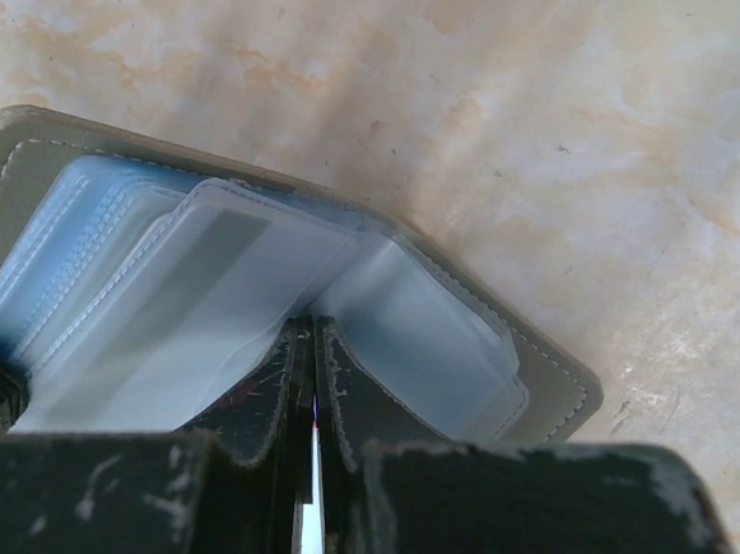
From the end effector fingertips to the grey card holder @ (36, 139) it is 8.7cm.
